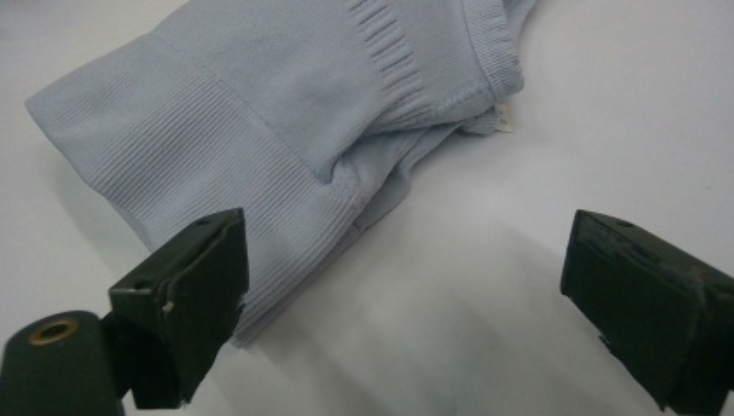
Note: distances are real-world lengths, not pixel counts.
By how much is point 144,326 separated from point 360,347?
0.071 meters

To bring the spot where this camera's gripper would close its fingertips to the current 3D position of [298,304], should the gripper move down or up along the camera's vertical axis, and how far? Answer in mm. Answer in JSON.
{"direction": "down", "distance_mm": 26}

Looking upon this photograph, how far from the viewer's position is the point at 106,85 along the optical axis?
0.145m

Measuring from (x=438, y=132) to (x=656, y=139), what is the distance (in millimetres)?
99

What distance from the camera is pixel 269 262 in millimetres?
127

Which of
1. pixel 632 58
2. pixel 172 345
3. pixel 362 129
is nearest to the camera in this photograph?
pixel 172 345

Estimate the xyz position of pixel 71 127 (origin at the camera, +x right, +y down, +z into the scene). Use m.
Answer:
(-0.110, -0.030, 0.140)

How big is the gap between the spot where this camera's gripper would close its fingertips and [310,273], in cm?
3.7

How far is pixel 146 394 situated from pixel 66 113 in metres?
0.129

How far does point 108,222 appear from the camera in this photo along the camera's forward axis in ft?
0.501

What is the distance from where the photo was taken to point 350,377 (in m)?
0.113

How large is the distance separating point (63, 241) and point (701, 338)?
7.68 inches

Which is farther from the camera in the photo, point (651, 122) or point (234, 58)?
point (651, 122)

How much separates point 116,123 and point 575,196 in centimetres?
17.6

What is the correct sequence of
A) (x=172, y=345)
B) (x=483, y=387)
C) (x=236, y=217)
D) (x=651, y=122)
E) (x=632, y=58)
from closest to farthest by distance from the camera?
(x=172, y=345) → (x=236, y=217) → (x=483, y=387) → (x=651, y=122) → (x=632, y=58)

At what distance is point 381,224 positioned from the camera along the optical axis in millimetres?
145

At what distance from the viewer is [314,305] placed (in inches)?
4.95

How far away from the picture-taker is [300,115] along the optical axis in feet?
0.448

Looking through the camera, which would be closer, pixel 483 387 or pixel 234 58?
pixel 483 387

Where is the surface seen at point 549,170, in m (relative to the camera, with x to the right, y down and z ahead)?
(0.077, -0.015, 0.158)

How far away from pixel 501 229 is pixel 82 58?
0.264 meters

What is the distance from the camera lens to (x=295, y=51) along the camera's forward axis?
138mm

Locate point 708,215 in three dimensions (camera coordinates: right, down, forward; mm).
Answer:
(129, 3, 140)

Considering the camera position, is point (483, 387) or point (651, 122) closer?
point (483, 387)

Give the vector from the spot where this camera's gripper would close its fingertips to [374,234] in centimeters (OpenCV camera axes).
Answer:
(-0.6, 0.4, 3.0)

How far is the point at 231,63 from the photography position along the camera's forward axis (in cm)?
14.0

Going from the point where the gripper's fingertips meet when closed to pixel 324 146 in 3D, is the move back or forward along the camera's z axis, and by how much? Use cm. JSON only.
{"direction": "forward", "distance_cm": 2.3}
